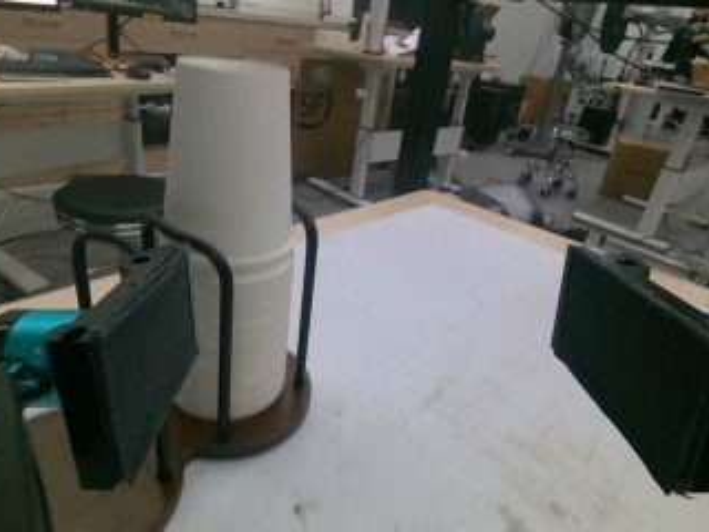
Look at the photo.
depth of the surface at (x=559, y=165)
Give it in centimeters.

339.5

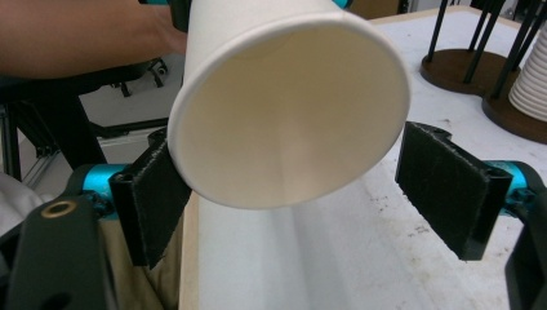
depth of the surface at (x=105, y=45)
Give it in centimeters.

30.9

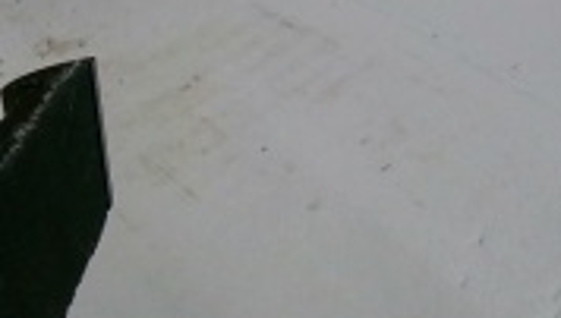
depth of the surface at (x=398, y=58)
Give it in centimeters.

29.3

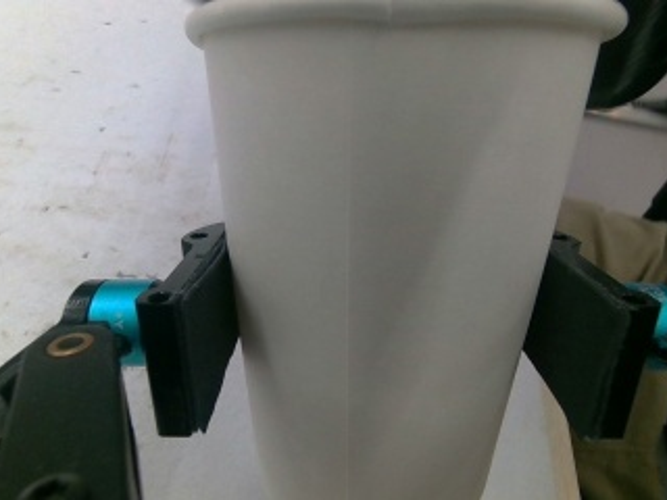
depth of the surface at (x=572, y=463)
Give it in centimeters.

15.9

